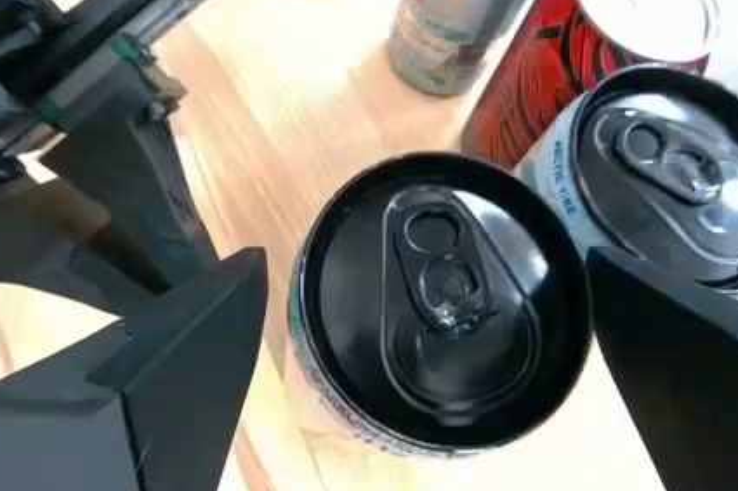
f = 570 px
Input: Quick one: lateral offset from the jaws to the red can at pixel (624, 21)?
Output: Right 6.7 centimetres.
Input: Please find the distance between the black-topped can at pixel (441, 297) and the gripper's fingertips.
Output: 0.8 centimetres.
Input: I need the approach-axis distance from the fingertips to the red can at pixel (624, 21).
Output: 9.4 centimetres.
